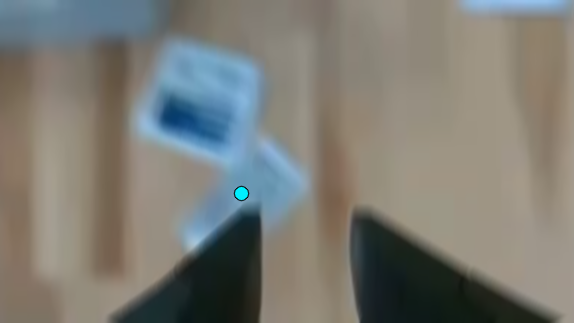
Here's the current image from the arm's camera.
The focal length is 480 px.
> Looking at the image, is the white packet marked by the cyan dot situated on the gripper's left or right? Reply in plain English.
Should be left.
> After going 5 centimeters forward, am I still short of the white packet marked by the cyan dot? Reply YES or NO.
YES
